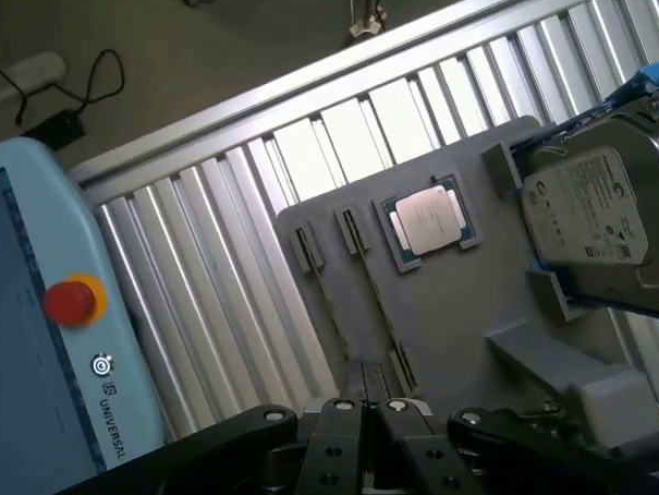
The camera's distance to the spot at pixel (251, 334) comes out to 34.2 centimetres.
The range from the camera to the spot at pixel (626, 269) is 22.1 centimetres.
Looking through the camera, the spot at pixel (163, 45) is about 119.2 centimetres away.
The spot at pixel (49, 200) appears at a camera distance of 30.3 centimetres.
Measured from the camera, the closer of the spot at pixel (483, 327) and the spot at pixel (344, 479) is the spot at pixel (344, 479).
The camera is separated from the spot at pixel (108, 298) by 30.4 centimetres.
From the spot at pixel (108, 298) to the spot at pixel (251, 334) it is 10.9 centimetres.
